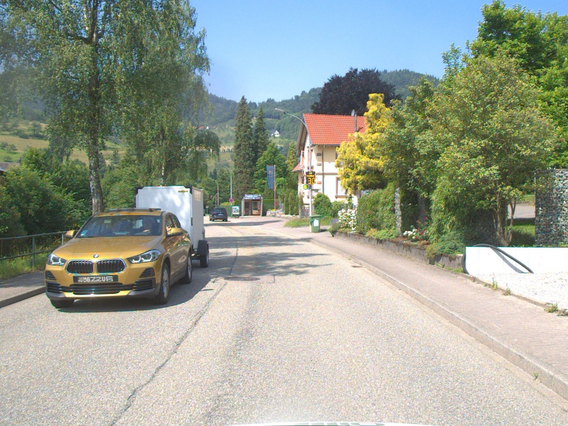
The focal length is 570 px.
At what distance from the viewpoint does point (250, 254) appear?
20065 millimetres

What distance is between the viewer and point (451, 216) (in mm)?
14668

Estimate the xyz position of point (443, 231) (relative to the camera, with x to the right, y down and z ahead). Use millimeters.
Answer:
(4210, 459, 14961)

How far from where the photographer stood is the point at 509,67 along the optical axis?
12204 mm

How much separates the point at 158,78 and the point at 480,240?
44.5ft

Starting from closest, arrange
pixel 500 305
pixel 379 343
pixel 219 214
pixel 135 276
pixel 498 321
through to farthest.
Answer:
pixel 379 343 < pixel 498 321 < pixel 500 305 < pixel 135 276 < pixel 219 214

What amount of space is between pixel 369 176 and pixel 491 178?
1501 centimetres

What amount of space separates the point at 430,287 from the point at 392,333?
12.0 ft

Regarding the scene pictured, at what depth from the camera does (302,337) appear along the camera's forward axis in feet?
23.0

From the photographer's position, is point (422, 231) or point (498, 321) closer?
point (498, 321)

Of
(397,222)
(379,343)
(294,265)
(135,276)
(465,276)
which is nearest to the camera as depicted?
(379,343)

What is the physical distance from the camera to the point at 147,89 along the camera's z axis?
21.8 m

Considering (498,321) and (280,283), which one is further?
(280,283)

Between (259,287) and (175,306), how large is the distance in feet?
8.66

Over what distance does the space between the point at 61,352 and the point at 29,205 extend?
42256 millimetres

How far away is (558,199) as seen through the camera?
13.0 m

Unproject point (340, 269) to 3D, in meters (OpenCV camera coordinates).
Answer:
(1.49, 1.42, 14.95)

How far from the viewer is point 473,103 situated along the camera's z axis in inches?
473

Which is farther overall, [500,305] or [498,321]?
[500,305]

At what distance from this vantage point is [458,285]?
10.6 m

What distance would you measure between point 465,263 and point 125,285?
6.90 meters

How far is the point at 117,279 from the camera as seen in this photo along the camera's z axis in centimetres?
919

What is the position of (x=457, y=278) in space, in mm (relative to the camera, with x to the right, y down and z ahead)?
(3535, 1270, 11551)
